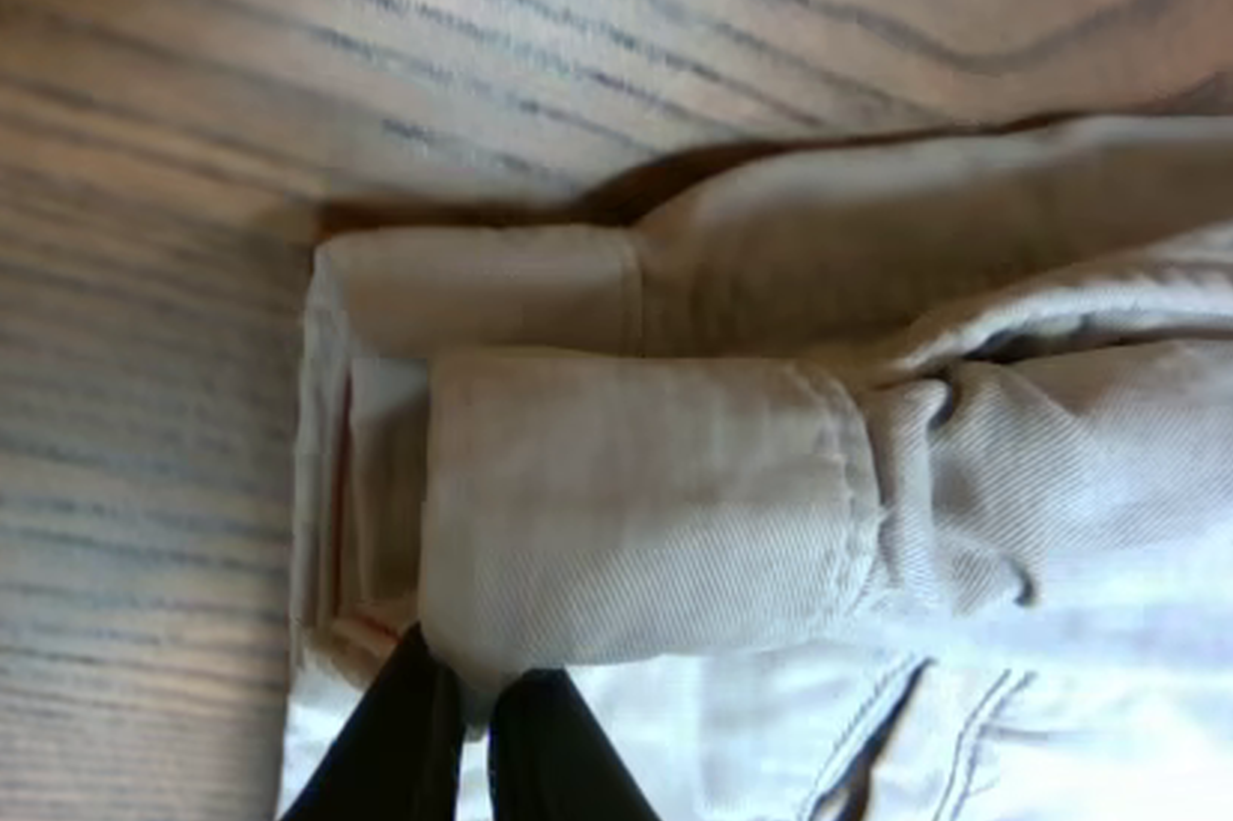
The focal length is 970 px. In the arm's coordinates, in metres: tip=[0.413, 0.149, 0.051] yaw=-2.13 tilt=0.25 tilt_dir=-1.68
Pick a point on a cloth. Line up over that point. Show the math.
Cloth: at (903, 455)
Going straight down, the gripper lands at: (409, 486)
Error right in the picture ≈ 0.062 m
Error up in the picture ≈ 0.007 m
Picture right, in the arm's axes = (cos(yaw), sin(yaw)) = (cos(-2.13), sin(-2.13)) = (-0.531, -0.848)
Picture up, in the arm's axes = (-sin(yaw), cos(yaw)) = (0.848, -0.531)
Move = error right × picture right + error up × picture up = 0.062 × (-0.531, -0.848) + 0.007 × (0.848, -0.531) = (-0.027, -0.056) m
Goal = tip + move = (0.413, 0.149) + (-0.027, -0.056) = (0.386, 0.093) m
Distance to move = √((-0.027)² + (-0.056)²) = 0.062 m
Already lined up (within 0.02 m)? 0.062 ≥ 0.02, so no
